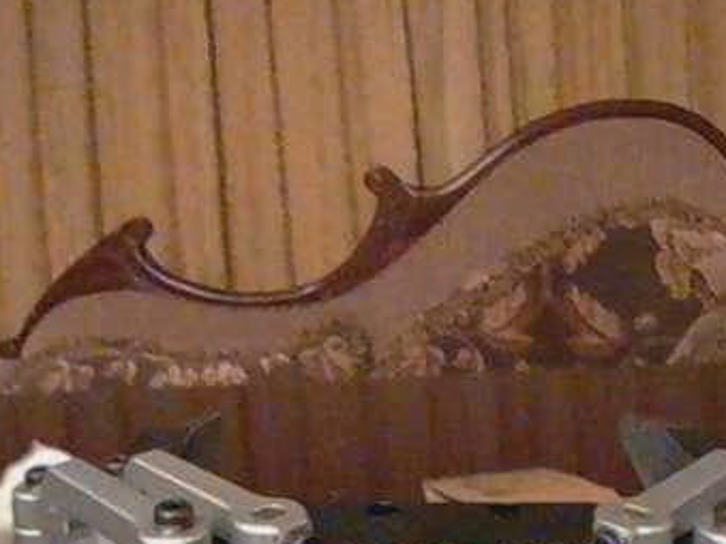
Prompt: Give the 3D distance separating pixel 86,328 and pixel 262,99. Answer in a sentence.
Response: As the crow flies, pixel 86,328 to pixel 262,99 is 86.1 centimetres.

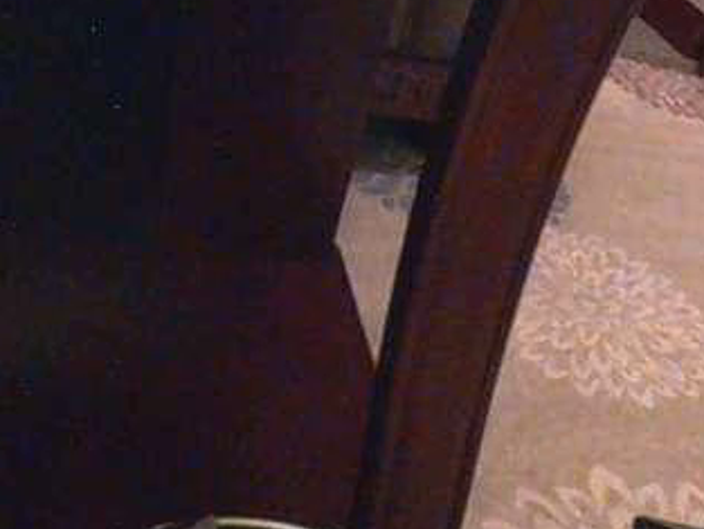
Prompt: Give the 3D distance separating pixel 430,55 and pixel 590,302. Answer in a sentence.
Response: As the crow flies, pixel 430,55 to pixel 590,302 is 37.3 centimetres.

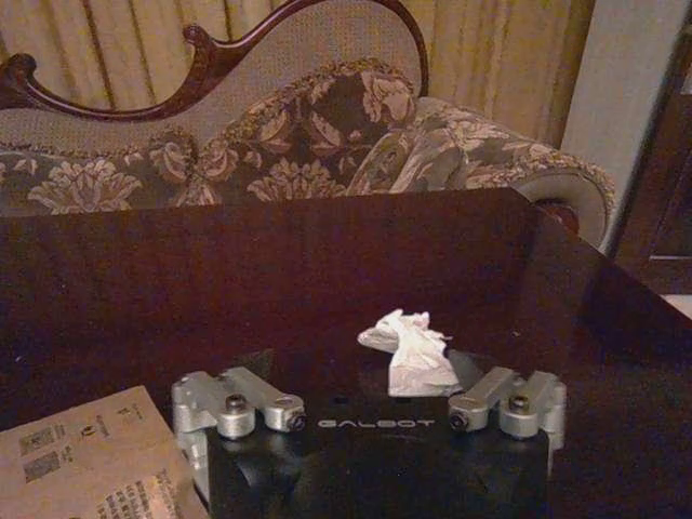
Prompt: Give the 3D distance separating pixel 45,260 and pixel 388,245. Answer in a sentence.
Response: As the crow flies, pixel 45,260 to pixel 388,245 is 30.2 centimetres.

